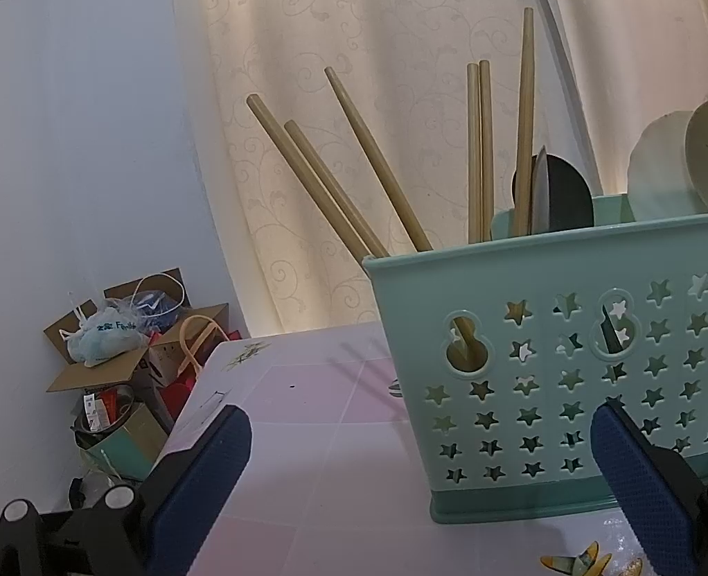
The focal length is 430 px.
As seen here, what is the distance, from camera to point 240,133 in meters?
1.406

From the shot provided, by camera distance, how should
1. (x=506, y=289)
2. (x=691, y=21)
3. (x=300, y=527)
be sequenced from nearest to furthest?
(x=506, y=289)
(x=300, y=527)
(x=691, y=21)

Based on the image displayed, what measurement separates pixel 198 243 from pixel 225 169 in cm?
28.3

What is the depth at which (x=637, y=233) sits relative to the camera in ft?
0.342

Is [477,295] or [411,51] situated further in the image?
[411,51]

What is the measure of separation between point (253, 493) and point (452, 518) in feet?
0.472

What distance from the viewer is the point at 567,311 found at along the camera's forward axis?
0.119 meters

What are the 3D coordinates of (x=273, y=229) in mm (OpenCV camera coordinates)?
(-274, -195, 1417)

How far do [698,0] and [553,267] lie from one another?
6.018 feet

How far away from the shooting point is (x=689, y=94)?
1040mm

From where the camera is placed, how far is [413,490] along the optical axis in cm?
21.6

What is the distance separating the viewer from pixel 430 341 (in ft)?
0.452

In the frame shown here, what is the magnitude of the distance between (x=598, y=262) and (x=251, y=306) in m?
1.318

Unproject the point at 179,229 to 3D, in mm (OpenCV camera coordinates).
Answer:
(-578, -190, 1308)

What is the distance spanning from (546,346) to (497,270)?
30 millimetres

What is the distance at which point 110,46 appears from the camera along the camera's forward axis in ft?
4.083

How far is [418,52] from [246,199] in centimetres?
75.2

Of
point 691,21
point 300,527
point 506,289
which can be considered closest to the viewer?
point 506,289

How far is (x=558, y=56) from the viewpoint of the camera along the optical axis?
1102 mm

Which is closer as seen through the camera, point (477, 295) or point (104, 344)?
point (477, 295)

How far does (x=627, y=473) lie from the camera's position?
0.250ft

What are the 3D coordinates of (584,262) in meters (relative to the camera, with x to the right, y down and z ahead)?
(0.068, -0.008, 0.112)

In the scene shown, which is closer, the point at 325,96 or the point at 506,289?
the point at 506,289
